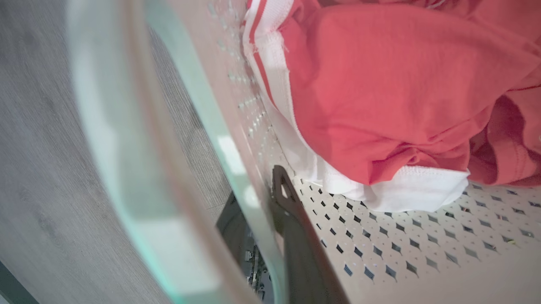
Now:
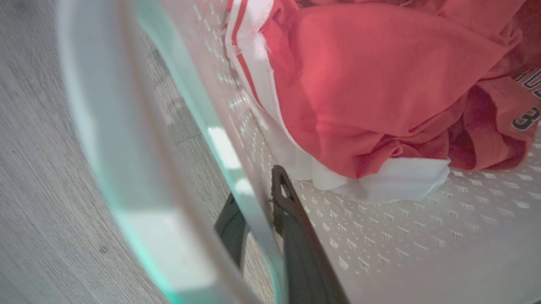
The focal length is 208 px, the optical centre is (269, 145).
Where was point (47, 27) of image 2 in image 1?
out of view
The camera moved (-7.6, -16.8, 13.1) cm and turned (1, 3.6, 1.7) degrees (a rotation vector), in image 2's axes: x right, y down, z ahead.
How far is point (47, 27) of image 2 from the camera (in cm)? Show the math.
Match in image 1: out of view, so can't triangulate
Depth ≈ 17.9 cm
